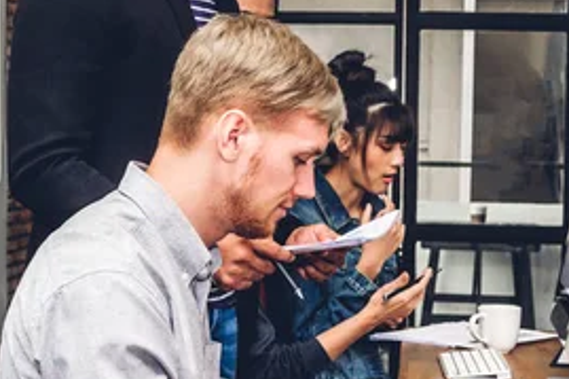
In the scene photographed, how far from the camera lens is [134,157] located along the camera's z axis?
257cm

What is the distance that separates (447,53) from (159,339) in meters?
4.79

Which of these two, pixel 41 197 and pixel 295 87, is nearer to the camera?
pixel 295 87

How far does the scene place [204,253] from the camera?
66.1 inches

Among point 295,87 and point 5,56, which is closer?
point 295,87

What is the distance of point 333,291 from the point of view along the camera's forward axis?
333 cm

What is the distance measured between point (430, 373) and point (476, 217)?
3.10 metres

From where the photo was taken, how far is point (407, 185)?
6.18 meters

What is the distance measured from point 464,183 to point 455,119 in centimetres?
27

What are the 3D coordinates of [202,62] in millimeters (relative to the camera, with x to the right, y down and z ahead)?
(-96, -148, 1677)

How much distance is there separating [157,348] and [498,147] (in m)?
4.78

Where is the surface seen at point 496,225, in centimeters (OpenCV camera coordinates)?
(90, 15, 616)

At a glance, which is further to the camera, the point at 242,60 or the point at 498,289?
the point at 498,289

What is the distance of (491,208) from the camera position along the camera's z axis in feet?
20.2

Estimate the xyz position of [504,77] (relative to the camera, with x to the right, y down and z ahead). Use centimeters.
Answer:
(94, -48, 616)

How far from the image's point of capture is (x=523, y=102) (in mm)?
6149

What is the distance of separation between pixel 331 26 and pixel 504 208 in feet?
3.54

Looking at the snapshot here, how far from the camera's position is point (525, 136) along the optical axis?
6.15 meters

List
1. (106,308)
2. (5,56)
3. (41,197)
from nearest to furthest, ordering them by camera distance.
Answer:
(106,308)
(41,197)
(5,56)

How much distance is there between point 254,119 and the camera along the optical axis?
168 centimetres

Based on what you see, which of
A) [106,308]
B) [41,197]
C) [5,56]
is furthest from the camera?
[5,56]

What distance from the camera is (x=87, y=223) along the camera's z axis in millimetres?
1648

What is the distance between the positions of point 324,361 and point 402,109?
38.7 inches
